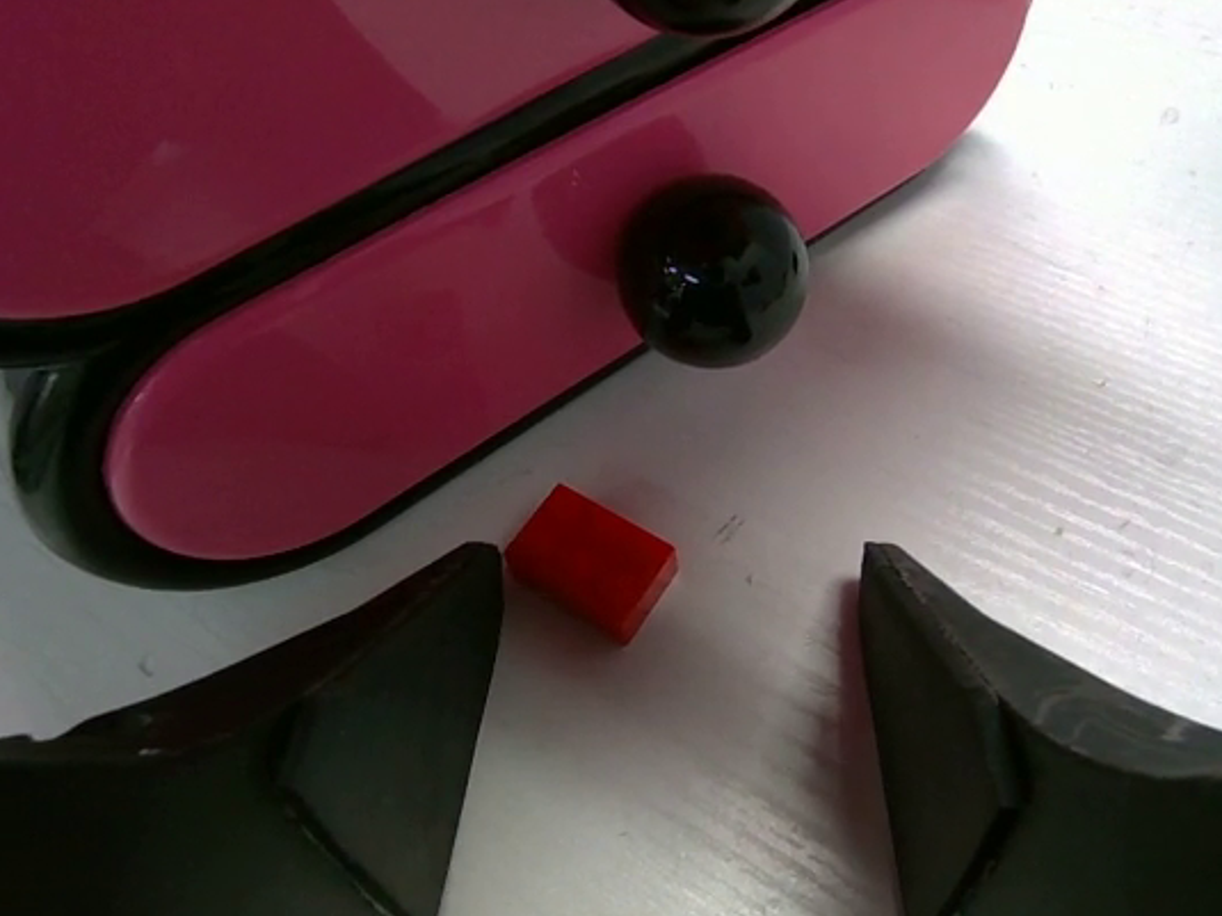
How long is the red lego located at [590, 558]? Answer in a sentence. The span of the red lego located at [590, 558] along its longest direction is 2.5 cm.
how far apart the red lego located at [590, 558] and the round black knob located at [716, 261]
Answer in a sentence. As the crow flies, the red lego located at [590, 558] to the round black knob located at [716, 261] is 5.1 cm.
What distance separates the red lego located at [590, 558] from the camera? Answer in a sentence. The camera sees the red lego located at [590, 558] at a depth of 14.5 cm.
